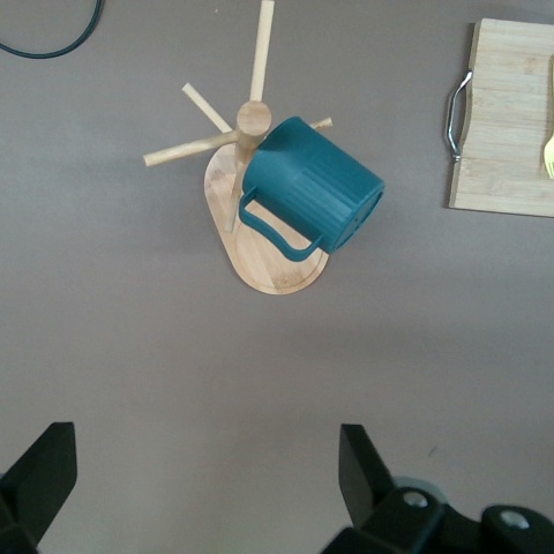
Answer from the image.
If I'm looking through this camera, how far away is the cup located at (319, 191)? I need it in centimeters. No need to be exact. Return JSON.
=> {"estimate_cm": 36}
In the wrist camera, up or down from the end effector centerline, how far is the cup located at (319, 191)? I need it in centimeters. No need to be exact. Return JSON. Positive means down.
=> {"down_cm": -12}
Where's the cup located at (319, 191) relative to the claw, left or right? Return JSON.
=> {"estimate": "right"}
